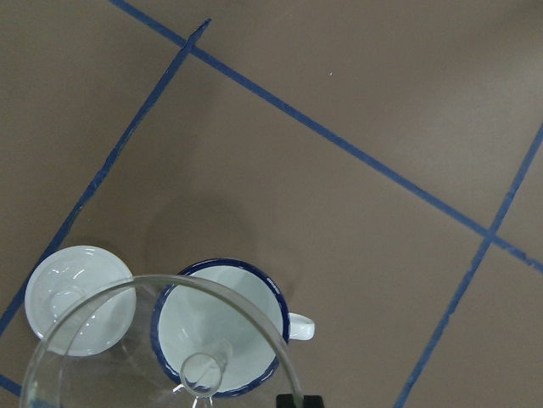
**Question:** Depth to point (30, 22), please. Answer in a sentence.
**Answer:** The z-distance from the camera to point (30, 22) is 41.5cm.

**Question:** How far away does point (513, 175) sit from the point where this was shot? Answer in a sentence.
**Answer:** The camera is separated from point (513, 175) by 45.6cm.

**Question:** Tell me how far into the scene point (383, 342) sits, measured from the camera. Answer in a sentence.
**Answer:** The picture puts point (383, 342) at a depth of 42.9cm.

